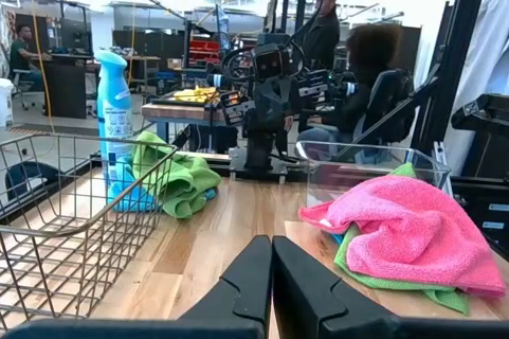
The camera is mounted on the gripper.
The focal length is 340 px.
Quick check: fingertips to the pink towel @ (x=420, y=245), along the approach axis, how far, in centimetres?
27.9 cm
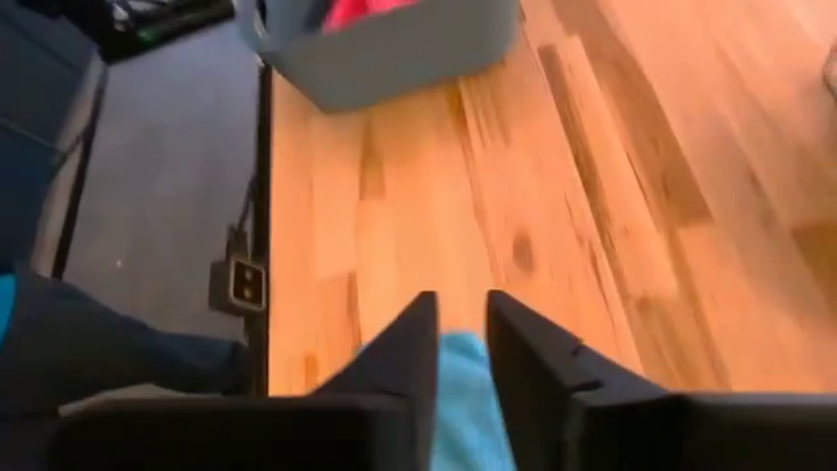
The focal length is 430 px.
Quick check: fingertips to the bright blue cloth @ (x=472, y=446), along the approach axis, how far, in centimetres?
11.8 cm
